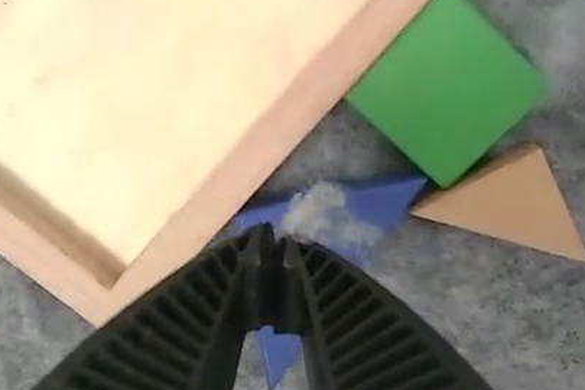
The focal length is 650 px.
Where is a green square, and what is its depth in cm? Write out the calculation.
Pixel: (451, 85)
Edges: (394, 142), (501, 36)
Apparent size = sqrt((501 - 394)^2 + (142 - 36)^2) = 151 px
Physical size: about 3.6 cm
Distance from the camera = focal length * physical size / apparent size = 650 * 3.6 / 151 = 15.5 cm
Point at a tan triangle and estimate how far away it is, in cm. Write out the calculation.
Pixel: (512, 201)
Edges: (498, 239), (524, 147)
Apparent size = sqrt((524 - 498)^2 + (239 - 147)^2) = 96 px
Physical size: about 2.4 cm
Distance from the camera = focal length * physical size / apparent size = 650 * 2.4 / 96 = 16.2 cm
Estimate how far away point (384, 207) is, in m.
0.16
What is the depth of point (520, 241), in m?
0.17
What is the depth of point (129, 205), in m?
0.16
